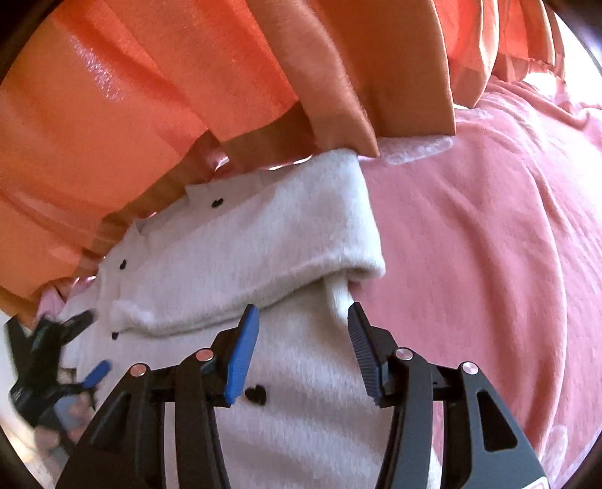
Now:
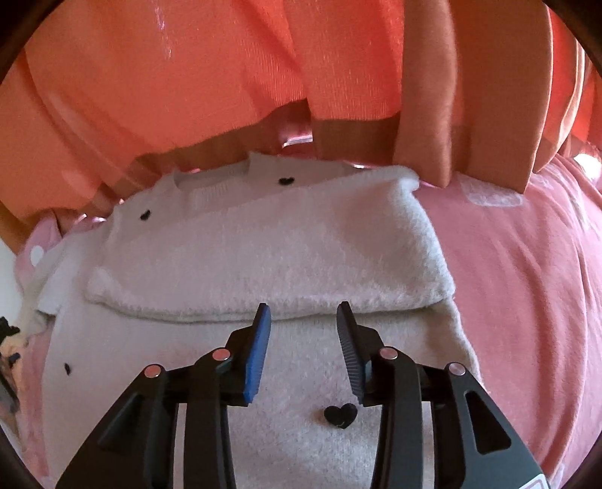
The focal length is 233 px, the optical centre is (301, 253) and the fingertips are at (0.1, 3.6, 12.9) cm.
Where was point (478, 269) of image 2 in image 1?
[395, 231]
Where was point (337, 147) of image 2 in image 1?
[252, 158]
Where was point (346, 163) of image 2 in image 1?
[263, 170]
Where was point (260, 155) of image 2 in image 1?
[194, 186]
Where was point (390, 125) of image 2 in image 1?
[290, 119]
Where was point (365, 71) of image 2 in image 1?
[242, 83]
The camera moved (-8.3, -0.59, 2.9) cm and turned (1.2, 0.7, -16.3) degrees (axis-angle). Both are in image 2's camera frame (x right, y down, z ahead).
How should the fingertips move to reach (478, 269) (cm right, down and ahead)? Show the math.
Same point in image 1: (395, 231)
Lens distortion: too large to triangulate
Depth by eye ≈ 17.5 cm
Right of the camera ≈ 16.9 cm
Down from the camera ≈ 1.5 cm
From the fingertips = (right, down, depth) - fingertips = (16.9, 1.5, 17.5) - (0.1, 3.6, 12.9) = (16.8, -2.1, 4.6) cm
Is that point where the fingertips would close? no
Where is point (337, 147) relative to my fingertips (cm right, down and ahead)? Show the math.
Same point in image 1: (252, 158)
Lens distortion: too large to triangulate
Depth by eye ≈ 28.1 cm
Right of the camera ≈ 4.7 cm
Down from the camera ≈ -13.9 cm
From the fingertips = (right, down, depth) - fingertips = (4.7, -13.9, 28.1) - (0.1, 3.6, 12.9) = (4.6, -17.5, 15.2) cm
Is that point where the fingertips would close? no
